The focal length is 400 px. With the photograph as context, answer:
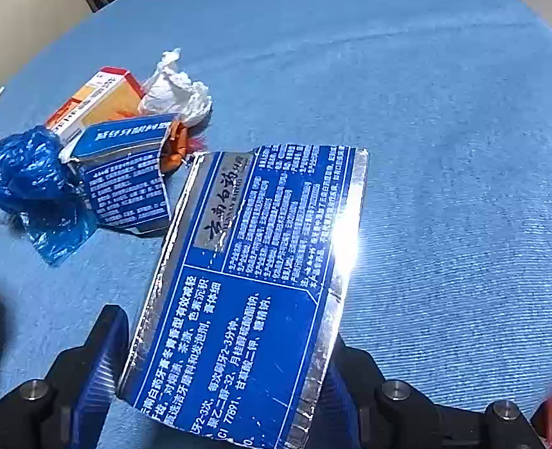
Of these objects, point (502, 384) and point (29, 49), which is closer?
point (502, 384)

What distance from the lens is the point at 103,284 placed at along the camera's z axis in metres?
0.216

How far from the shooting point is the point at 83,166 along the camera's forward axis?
23.2cm

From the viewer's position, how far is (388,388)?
81 millimetres

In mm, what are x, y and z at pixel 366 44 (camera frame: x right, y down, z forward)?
(74, -136, 276)

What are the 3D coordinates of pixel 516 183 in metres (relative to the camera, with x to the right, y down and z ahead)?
(0.121, -0.019, 0.170)

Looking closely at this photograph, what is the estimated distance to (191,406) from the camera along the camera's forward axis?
0.091 metres

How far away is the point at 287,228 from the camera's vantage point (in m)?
0.109

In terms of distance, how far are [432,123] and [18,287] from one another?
11.63 inches

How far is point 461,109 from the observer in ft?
0.686

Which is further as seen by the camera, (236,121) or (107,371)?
(236,121)

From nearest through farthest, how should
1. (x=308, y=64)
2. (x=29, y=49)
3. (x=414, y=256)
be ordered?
(x=414, y=256) → (x=308, y=64) → (x=29, y=49)

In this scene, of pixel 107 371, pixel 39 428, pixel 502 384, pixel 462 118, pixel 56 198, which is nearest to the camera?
pixel 39 428

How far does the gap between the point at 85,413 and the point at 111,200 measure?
0.178m

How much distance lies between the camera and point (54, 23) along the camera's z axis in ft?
2.495

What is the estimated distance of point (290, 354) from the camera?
3.74 inches

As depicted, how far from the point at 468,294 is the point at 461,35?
204 millimetres

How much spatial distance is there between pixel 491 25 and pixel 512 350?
244 mm

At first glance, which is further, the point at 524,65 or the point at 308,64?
the point at 308,64

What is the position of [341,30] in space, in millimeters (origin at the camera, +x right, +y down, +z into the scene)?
(60, -160, 300)

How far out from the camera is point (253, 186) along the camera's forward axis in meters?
0.117

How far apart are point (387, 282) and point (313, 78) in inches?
6.53

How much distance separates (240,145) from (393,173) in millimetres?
102
